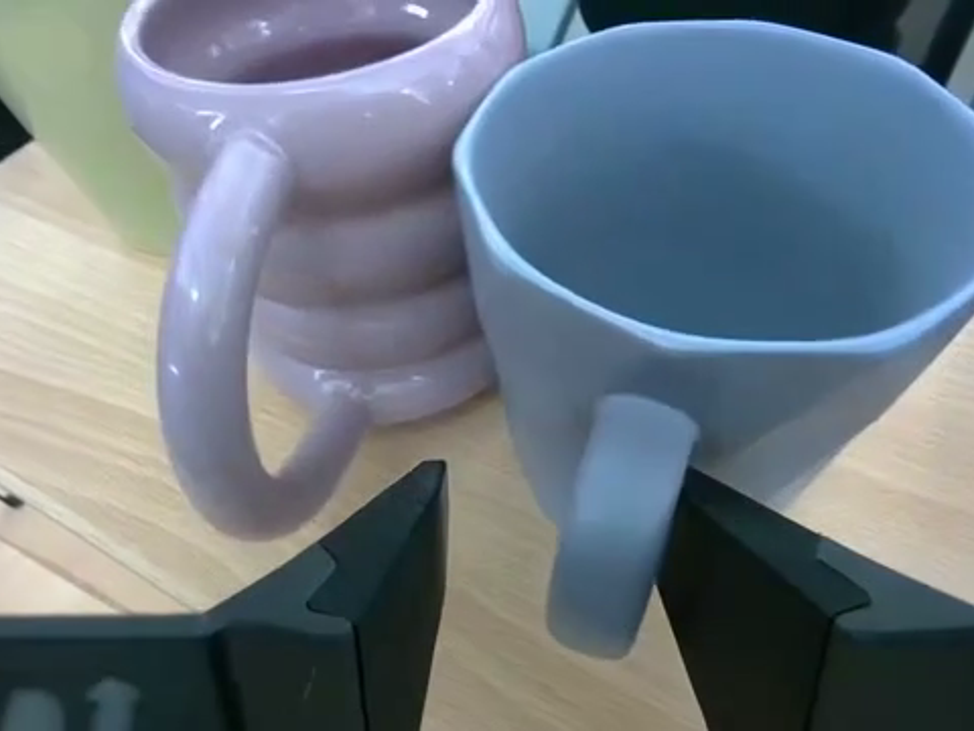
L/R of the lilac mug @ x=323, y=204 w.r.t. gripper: left
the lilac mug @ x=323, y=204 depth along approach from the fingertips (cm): 3.5
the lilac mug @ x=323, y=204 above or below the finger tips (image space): above
